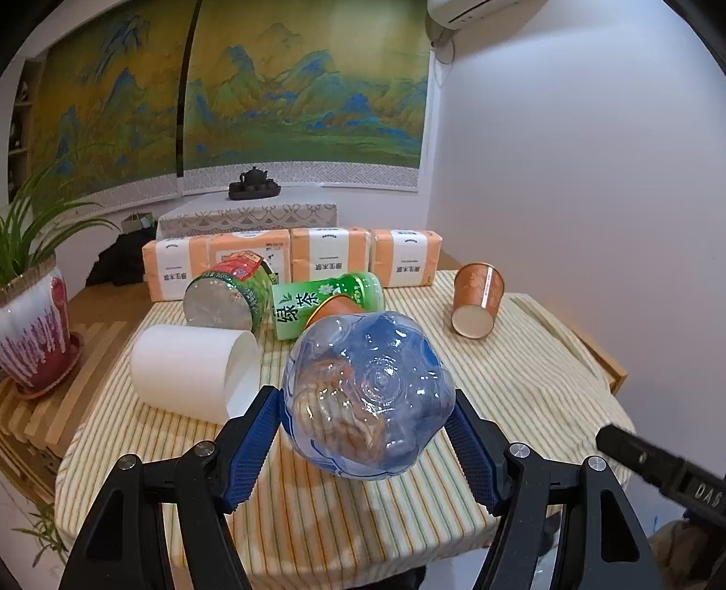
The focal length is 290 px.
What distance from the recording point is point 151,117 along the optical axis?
3.704 ft

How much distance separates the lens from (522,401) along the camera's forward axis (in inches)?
9.51

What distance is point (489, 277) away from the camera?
13.57 inches

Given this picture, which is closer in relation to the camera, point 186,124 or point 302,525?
point 302,525

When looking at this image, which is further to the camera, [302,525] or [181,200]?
[181,200]

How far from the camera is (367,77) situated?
4.497 ft

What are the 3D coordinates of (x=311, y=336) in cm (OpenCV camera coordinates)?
(-1.7, 1.4, 9.5)

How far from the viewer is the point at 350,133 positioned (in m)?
1.53

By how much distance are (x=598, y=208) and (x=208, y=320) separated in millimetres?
1039

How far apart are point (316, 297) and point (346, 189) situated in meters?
1.54

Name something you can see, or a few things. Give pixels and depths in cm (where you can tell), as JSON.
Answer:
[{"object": "white cup", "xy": [187, 373], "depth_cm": 16.3}, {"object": "striped table", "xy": [526, 369], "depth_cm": 28.3}, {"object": "potted plant", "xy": [27, 331]}, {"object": "red label", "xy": [243, 264], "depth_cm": 28.8}, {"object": "green tea cup", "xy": [323, 298]}]

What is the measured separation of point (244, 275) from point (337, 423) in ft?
0.74

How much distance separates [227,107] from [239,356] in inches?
67.36

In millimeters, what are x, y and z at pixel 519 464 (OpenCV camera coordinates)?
(43, 46, 60)

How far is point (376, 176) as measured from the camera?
168.3 centimetres

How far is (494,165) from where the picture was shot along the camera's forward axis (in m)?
1.16

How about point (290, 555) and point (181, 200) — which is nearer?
point (290, 555)

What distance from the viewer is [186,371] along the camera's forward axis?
163 mm
